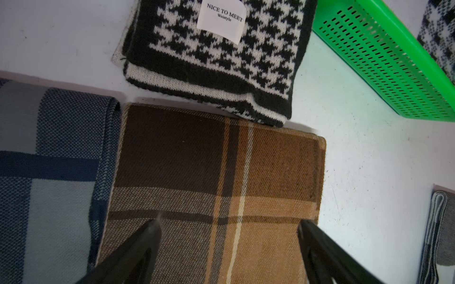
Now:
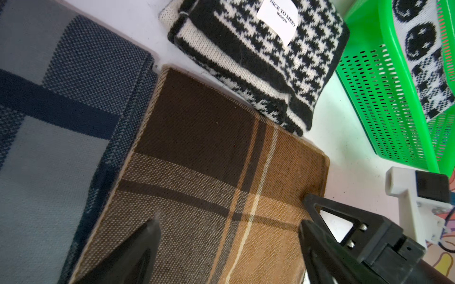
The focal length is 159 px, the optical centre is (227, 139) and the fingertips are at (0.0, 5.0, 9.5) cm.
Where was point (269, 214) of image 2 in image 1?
[259, 212]
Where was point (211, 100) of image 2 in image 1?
[174, 122]
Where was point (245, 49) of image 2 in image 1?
[190, 66]
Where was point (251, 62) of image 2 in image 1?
[198, 77]
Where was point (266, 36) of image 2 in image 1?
[212, 43]
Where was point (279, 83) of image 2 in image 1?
[235, 86]
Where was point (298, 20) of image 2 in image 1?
[246, 11]
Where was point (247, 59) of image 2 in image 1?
[193, 76]
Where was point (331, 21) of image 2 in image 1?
out of view
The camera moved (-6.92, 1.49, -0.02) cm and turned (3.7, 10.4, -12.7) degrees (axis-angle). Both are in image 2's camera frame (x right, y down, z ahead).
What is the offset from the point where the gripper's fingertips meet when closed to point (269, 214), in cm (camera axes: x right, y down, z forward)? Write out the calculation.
Same point in image 1: (259, 212)
Lens distortion: small
Corrected for the turn = (259, 212) rotated by (-3.7, -10.4, 12.7) degrees = (212, 226)
Disparity in x = 212 - 269 = -57 px
Pixels from centre = 212 - 227 = -15 px
Depth = (focal length * move right - pixels from centre * move ahead) / disparity = (159 * (-6.92) - (-15) * (-0.02)) / (-57) = (-1100.28 - 0.3) / (-57) = -1100.58 / (-57) = 19.3 cm
Right of the camera ~ 5.0 cm
Down from the camera ~ 8.5 cm
From the fingertips = (right, down, depth) - fingertips = (5.0, 8.5, 19.3) - (0.0, 5.0, 9.5) = (5.0, 3.5, 9.8) cm
Between the fingers? no
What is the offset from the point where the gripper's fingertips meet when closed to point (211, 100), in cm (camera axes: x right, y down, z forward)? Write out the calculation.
Same point in image 1: (174, 122)
Lens distortion: small
Corrected for the turn = (174, 122) rotated by (-3.7, -10.4, 12.7) degrees = (145, 116)
Disparity in x = 145 - 211 = -66 px
Pixels from centre = 145 - 227 = -82 px
Depth = (focal length * move right - pixels from centre * move ahead) / disparity = (159 * (-6.92) - (-82) * (-0.02)) / (-66) = (-1100.28 - 1.64) / (-66) = -1101.92 / (-66) = 16.7 cm
Right of the camera ~ -1.7 cm
Down from the camera ~ -3.9 cm
From the fingertips = (right, down, depth) - fingertips = (-1.7, -3.9, 16.7) - (0.0, 5.0, 9.5) = (-1.7, -8.9, 7.2) cm
Between the fingers? no
